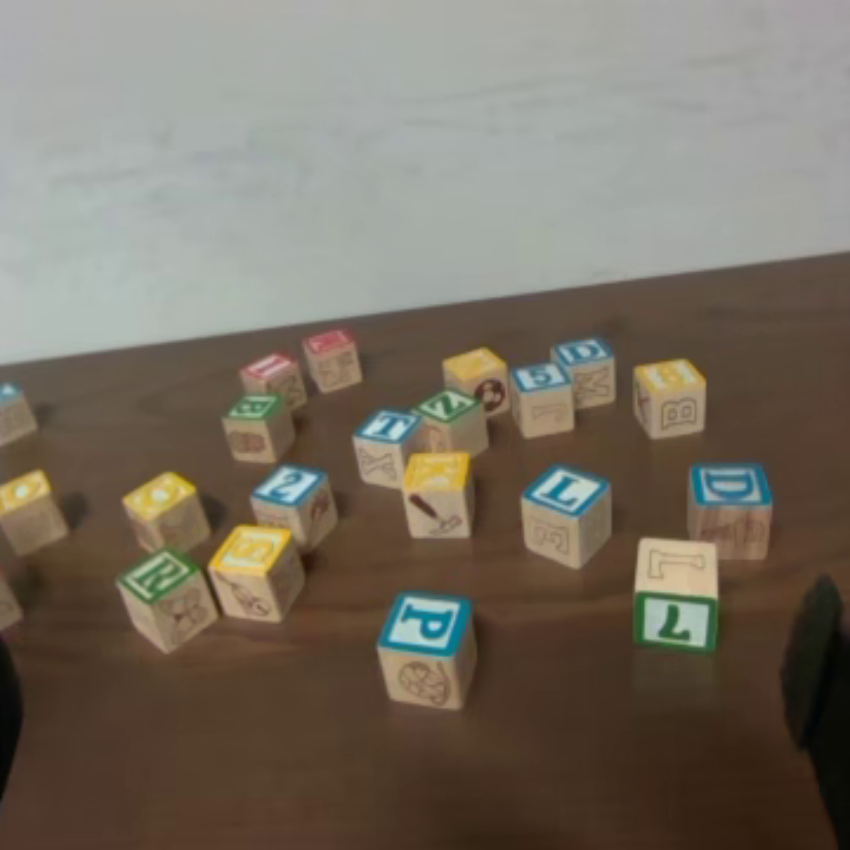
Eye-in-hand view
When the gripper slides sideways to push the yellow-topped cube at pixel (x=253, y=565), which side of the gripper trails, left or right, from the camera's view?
Right.
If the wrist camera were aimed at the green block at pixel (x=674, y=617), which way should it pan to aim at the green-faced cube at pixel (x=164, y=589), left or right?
Left.
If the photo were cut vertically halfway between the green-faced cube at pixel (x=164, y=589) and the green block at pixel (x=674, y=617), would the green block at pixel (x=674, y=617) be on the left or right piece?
Right.
